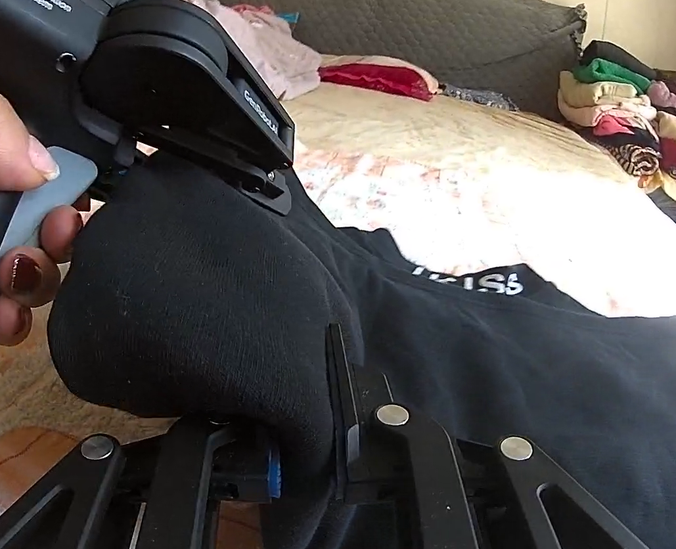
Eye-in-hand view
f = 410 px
Q: Check which of the spot at pixel (x=510, y=421) and the spot at pixel (x=498, y=272) is farther from the camera.
1. the spot at pixel (x=498, y=272) 2. the spot at pixel (x=510, y=421)
A: 1.
Q: Next, the distance between the spot at pixel (x=627, y=43) and the spot at pixel (x=372, y=70).
1. 163 centimeters 2. 111 centimeters
A: 1.
Q: Distance from the spot at pixel (x=510, y=421) to the spot at pixel (x=498, y=272)?
1. 27 centimeters 2. 15 centimeters
A: 2.
